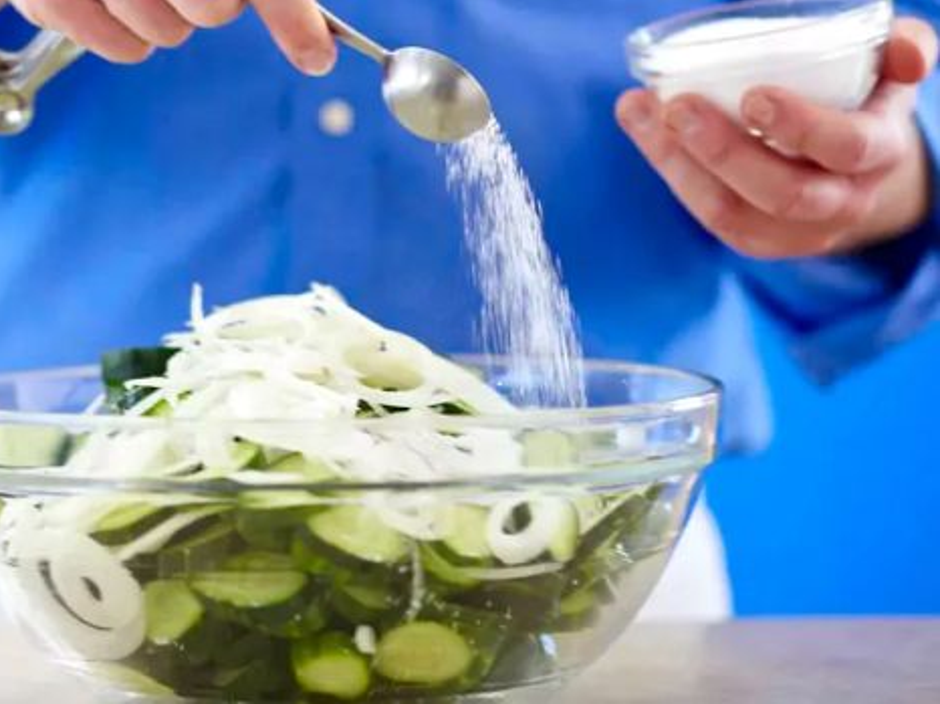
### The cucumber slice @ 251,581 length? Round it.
3 cm

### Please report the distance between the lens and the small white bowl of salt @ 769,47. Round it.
119 cm

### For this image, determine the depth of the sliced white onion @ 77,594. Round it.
86 cm

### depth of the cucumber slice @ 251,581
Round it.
83 cm

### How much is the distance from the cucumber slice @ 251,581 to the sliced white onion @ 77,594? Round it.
6 cm

